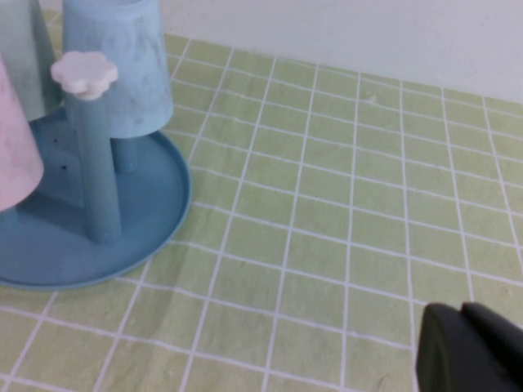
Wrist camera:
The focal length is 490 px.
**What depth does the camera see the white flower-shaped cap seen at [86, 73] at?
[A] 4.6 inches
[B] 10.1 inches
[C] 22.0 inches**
B

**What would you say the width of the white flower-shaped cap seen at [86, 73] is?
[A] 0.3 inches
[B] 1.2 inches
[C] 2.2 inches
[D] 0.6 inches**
B

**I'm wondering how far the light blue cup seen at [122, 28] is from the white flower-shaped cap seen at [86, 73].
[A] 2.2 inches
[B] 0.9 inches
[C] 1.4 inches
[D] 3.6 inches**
A

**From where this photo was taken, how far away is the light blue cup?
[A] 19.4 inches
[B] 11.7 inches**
B

